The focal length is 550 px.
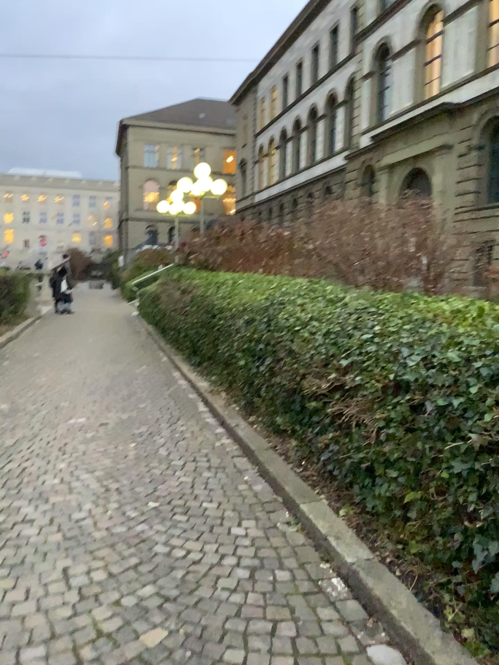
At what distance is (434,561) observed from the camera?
239cm

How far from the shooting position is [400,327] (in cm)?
330

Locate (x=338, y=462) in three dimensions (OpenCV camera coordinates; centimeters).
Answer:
(56, 86, 343)

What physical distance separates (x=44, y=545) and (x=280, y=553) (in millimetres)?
1247

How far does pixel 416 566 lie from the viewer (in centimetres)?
246

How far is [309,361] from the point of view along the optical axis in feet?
13.8

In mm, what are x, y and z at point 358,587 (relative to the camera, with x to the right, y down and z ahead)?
(496, 1179, 2473)

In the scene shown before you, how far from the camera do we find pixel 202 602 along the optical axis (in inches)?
95.0

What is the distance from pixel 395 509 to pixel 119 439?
8.41 feet

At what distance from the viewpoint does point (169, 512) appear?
3312 millimetres

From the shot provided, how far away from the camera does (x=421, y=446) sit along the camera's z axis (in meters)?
2.63

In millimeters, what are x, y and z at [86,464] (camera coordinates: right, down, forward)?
(-1202, 1033, 4062)

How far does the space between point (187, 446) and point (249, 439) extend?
20.4 inches

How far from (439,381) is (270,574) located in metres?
1.23

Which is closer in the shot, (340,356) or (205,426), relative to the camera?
(340,356)

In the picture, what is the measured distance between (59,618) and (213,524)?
1.04 metres

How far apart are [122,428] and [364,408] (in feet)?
7.84

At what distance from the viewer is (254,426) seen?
4766 mm

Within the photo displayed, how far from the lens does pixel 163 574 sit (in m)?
2.63
